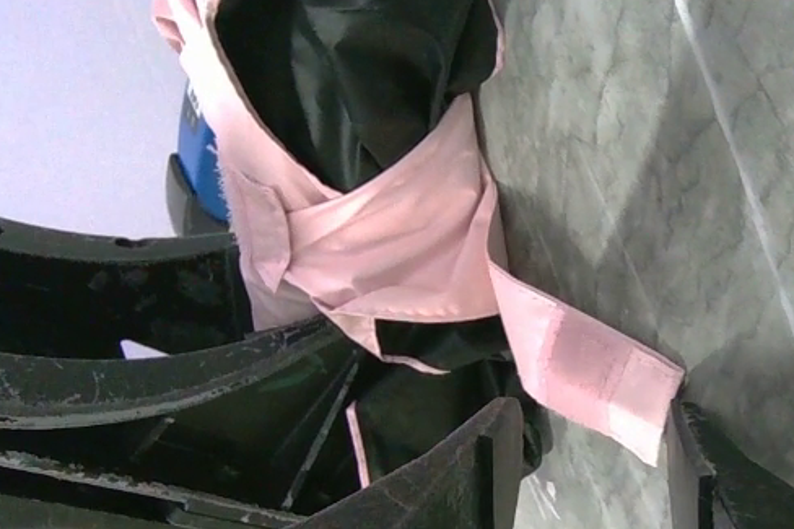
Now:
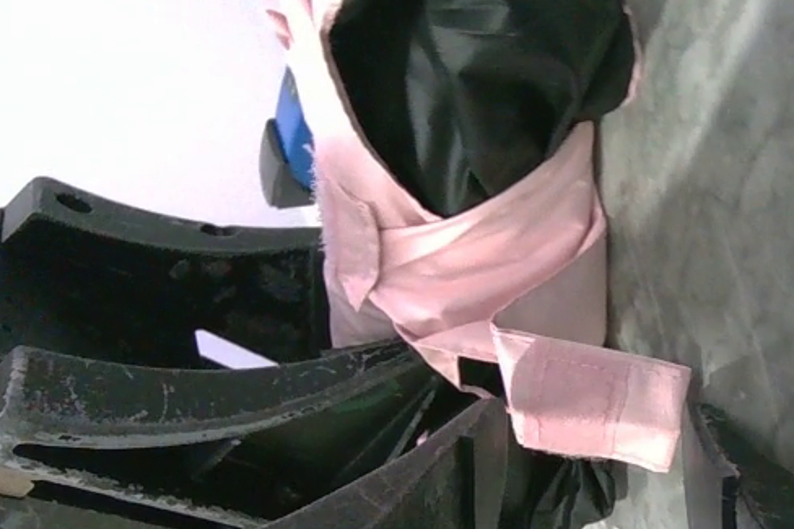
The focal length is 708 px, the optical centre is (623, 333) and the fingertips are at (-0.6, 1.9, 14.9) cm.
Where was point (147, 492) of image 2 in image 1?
[88, 471]
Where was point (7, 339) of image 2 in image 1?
out of view
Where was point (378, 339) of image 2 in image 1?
[298, 320]
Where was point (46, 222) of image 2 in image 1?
out of view
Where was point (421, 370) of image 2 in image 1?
[342, 344]
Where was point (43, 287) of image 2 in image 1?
out of view
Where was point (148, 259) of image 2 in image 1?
[66, 273]
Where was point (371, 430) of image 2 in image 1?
[302, 407]
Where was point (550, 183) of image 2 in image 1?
[439, 153]
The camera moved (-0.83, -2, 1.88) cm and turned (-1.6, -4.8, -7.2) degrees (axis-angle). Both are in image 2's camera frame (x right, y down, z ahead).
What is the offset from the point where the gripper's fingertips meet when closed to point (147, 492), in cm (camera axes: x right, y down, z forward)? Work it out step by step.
In image 1: (88, 471)
Lens distortion: small
Without the rotation = (88, 471) rotated by (1.6, 4.8, 7.2) degrees = (167, 383)
Parallax in y = 383 - 492 = -109 px
Pixels from centre = 383 - 333 = 50 px
Depth = (focal length * move down - pixels from centre * move ahead) / parallax = (708 * (-2) - 50 * 1.88) / (-109) = (-1416 - 94) / (-109) = -1510 / (-109) = 13.9 cm
Right of the camera: about -9.5 cm
Down from the camera: about 3.2 cm
Offset = (right, down, depth) - fingertips = (-9.5, 3.2, 13.9) - (-0.6, 1.9, 14.9) = (-8.9, 1.3, -1.0) cm
Between the fingers? no
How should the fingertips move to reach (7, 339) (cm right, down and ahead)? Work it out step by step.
In image 1: out of view, so can't triangulate
Estimated depth: about 14.4 cm
Right of the camera: about -12.7 cm
Down from the camera: about 0.1 cm
Offset = (right, down, depth) - fingertips = (-12.7, 0.1, 14.4) - (-0.6, 1.9, 14.9) = (-12.1, -1.8, -0.5) cm
Between the fingers? no
